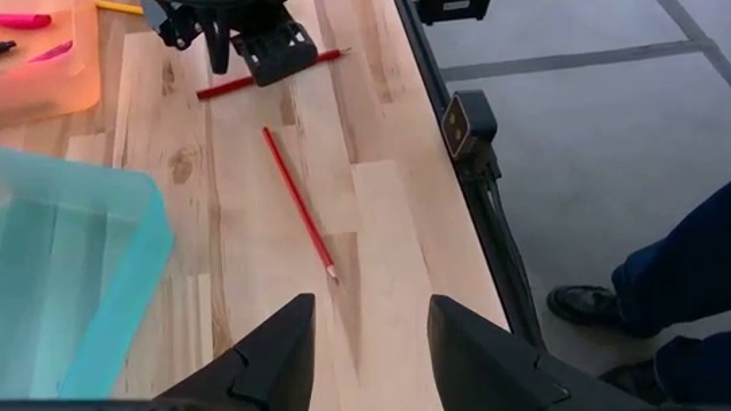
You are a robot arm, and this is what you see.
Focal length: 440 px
What is the full left/right, up/down, forward/back move of the jaws toward the red pencil at 265,131, in centimetres? Positive means left and up and forward. (8.2, 1.1, 33.5)
